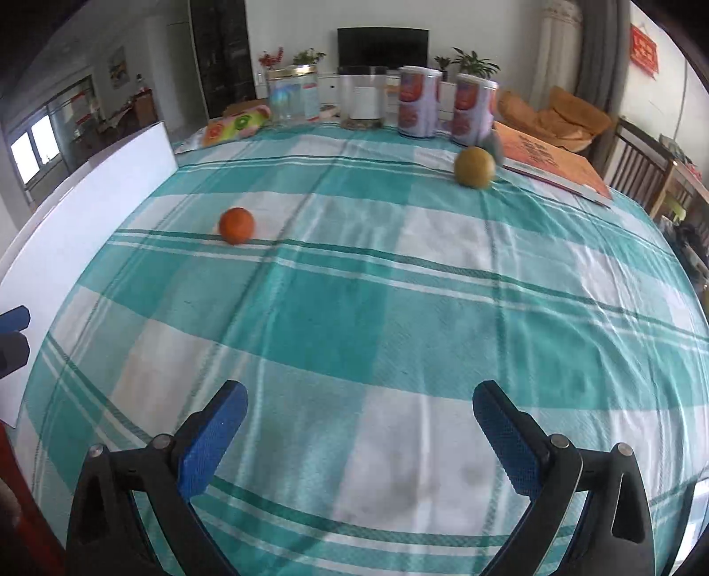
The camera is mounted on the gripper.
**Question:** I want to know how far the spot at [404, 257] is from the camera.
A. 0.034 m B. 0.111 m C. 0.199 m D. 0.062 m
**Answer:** C. 0.199 m

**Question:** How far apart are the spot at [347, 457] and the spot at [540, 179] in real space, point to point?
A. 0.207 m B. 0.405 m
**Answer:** B. 0.405 m

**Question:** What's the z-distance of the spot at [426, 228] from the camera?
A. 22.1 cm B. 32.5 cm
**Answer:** A. 22.1 cm

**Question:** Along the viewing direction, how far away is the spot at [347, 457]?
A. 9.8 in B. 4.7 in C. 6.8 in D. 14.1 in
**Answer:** B. 4.7 in

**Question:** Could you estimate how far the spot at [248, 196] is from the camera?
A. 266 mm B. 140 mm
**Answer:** A. 266 mm

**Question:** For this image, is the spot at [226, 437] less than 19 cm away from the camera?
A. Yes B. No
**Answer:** A. Yes

